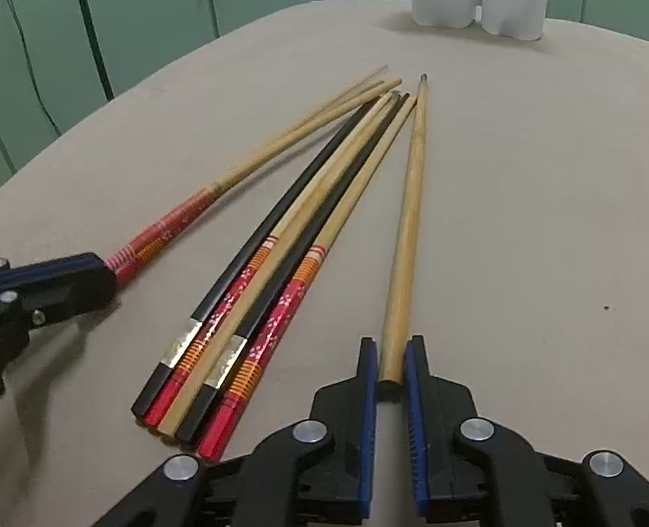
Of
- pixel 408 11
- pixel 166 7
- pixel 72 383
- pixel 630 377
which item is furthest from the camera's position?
pixel 166 7

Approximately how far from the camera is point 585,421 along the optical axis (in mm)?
103

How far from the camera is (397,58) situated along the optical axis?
12.65 inches

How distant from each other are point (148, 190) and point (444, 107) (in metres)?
0.189

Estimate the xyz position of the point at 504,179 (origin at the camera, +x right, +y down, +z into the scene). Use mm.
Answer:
(87, -41, 189)

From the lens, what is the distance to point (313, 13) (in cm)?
48.6

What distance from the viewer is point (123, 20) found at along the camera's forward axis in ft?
3.702

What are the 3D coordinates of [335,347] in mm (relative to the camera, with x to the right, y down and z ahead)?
(3, 28, 139)

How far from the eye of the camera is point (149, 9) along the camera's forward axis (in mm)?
1154

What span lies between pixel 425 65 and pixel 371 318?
24.6cm

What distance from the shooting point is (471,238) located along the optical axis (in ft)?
0.541

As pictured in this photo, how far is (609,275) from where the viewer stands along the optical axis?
139 millimetres

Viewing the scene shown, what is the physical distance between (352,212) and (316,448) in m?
0.126

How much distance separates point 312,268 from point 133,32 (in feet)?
4.729

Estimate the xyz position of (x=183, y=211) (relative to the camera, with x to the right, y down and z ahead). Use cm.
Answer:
(-6.8, -2.4, 19.2)

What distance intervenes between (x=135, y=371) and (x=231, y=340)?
0.135 feet

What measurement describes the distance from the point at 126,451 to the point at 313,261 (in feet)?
0.329

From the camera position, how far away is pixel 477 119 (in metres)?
0.234

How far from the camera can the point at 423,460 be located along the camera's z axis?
0.239 feet

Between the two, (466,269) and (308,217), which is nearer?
(466,269)

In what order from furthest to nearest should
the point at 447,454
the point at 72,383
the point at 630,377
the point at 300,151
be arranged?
the point at 300,151, the point at 72,383, the point at 630,377, the point at 447,454

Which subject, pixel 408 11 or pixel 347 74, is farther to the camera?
pixel 408 11

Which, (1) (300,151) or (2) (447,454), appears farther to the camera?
(1) (300,151)
